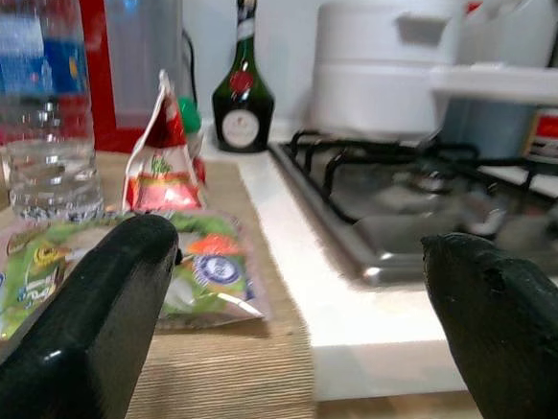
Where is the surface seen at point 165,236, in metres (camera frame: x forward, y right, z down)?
(0.089, -0.026, 0.006)

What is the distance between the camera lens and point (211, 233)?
0.737 ft

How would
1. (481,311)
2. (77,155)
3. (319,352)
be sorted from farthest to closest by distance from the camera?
(77,155) > (319,352) > (481,311)

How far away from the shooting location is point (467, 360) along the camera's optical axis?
84 mm

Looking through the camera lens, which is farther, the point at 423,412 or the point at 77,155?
the point at 77,155

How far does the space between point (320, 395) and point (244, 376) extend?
0.184 ft

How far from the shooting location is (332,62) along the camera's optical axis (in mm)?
501

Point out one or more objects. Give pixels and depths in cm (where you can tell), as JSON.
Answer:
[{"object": "green packet", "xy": [186, 285], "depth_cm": 17.6}, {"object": "red pouch", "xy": [162, 157], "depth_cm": 28.7}, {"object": "water bottle", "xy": [39, 104]}, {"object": "mat", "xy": [200, 383], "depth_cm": 16.0}, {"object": "hob", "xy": [412, 199], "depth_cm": 35.9}, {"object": "dark bottle", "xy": [243, 71], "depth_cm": 58.6}]

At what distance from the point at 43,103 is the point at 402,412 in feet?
0.966

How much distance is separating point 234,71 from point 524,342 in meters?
0.584

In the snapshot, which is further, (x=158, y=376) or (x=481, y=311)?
(x=158, y=376)

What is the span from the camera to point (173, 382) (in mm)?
159

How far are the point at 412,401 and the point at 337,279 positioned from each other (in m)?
0.078

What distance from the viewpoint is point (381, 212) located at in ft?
1.082

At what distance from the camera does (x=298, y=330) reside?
191mm

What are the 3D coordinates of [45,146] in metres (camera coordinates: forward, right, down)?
(0.267, -0.164, -0.044)

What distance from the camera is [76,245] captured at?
0.649 ft

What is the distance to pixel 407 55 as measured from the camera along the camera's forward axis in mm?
459
